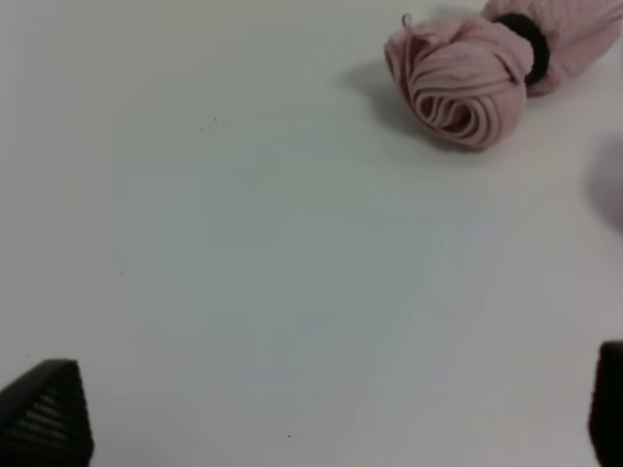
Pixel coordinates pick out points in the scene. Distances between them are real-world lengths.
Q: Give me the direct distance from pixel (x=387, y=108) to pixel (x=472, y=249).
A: 0.153 meters.
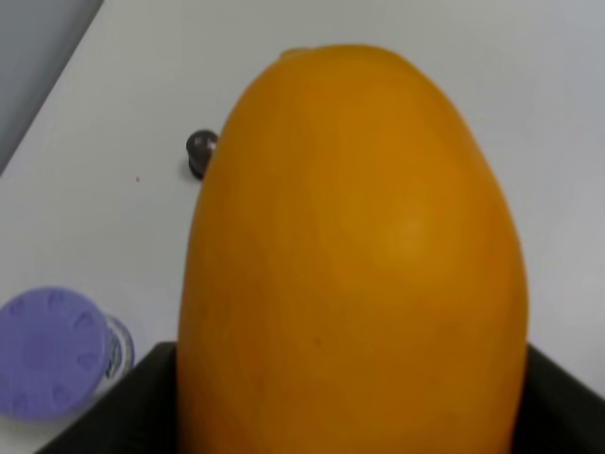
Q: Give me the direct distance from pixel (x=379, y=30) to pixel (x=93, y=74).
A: 0.205 meters.
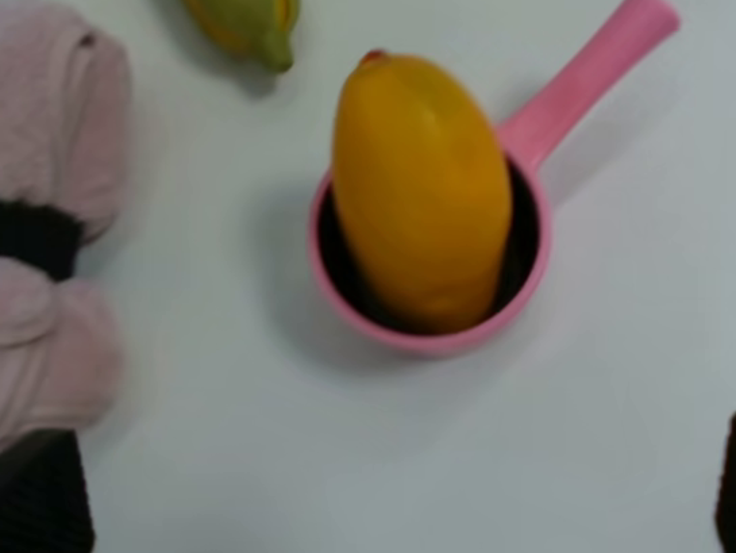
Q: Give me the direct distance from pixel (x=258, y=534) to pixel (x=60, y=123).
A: 0.169 meters.
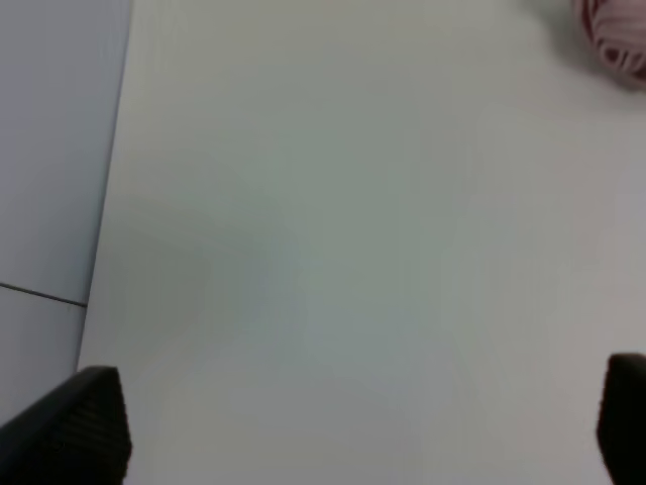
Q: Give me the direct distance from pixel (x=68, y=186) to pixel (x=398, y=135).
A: 0.269 meters.
